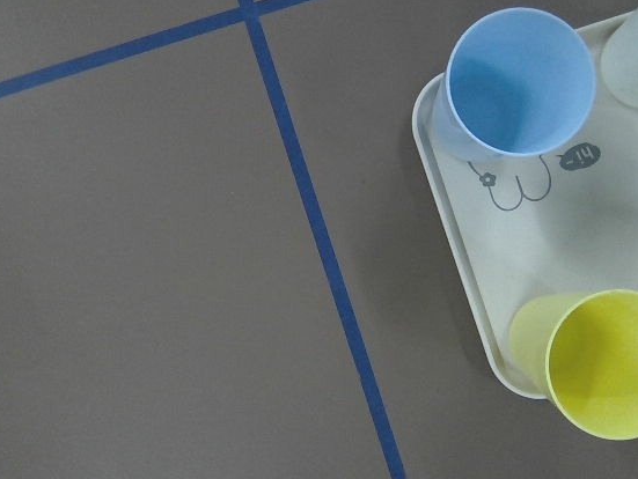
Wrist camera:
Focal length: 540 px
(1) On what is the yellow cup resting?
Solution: On a white tray
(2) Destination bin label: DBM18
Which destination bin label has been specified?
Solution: The specified destination bin label is DBM18.
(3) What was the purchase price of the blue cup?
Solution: Cannot be determined from the photo
(4) Give me the range from the camera to the spot at (321, 447).
Solution: 0.354 m.
(5) So how far away from us is the spot at (331, 337) in this picture?
Solution: 0.356 m.
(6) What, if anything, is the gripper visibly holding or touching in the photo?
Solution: Nothing visible
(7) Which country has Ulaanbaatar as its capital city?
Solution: Mongolia
(8) Let me know the depth of the spot at (346, 176).
Solution: 0.358 m.
(9) Are the camera and the blue cup at (518, 82) separated by more than 0.2 m? True or false?
Solution: True.
